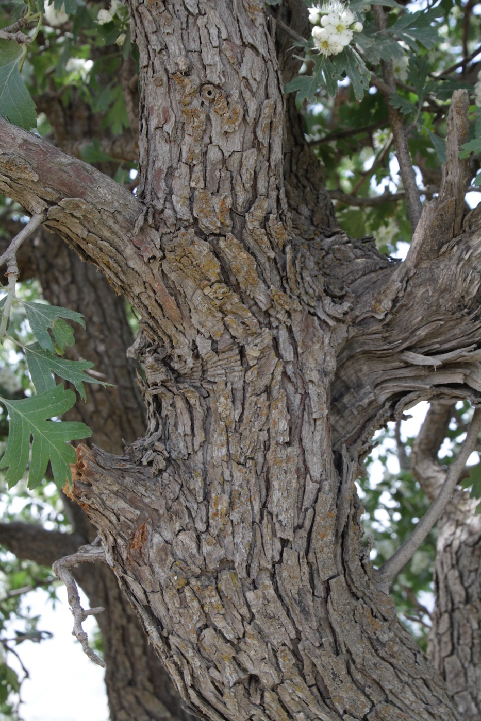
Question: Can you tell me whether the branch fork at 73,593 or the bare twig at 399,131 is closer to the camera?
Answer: branch fork

